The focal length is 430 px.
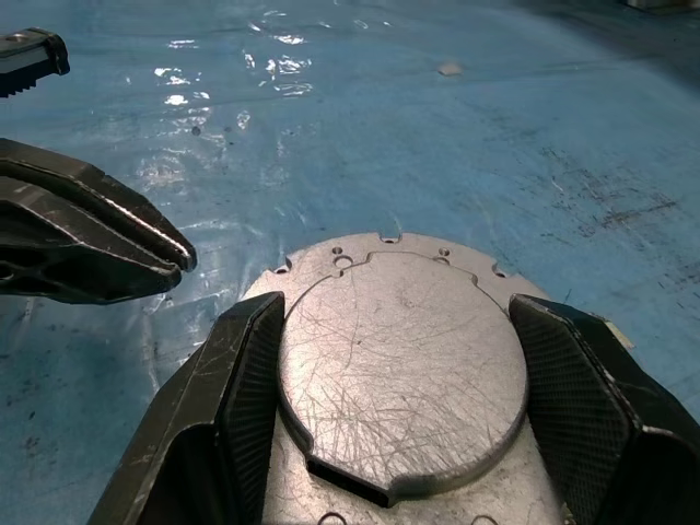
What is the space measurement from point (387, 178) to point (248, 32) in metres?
0.225

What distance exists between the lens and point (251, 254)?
7.00 inches

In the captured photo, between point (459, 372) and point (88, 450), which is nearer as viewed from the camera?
point (459, 372)

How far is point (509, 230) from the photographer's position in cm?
20.4

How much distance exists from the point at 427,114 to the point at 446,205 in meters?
0.095

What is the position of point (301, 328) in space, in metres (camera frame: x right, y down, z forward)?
(-0.010, 0.014, 0.098)

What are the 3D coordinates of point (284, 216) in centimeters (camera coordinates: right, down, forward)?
(-2.7, -2.2, 19.6)

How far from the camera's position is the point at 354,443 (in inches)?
3.05

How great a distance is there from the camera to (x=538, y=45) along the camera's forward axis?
1.296ft

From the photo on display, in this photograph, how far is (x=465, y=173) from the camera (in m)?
0.235

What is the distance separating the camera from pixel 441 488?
0.246 feet

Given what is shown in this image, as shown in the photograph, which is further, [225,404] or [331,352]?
[331,352]

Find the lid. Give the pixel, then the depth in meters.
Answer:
(399,366), 0.089 meters

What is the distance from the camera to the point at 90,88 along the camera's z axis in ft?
0.876

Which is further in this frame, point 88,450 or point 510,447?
point 88,450

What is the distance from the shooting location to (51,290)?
94 millimetres

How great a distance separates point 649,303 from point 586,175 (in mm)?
94
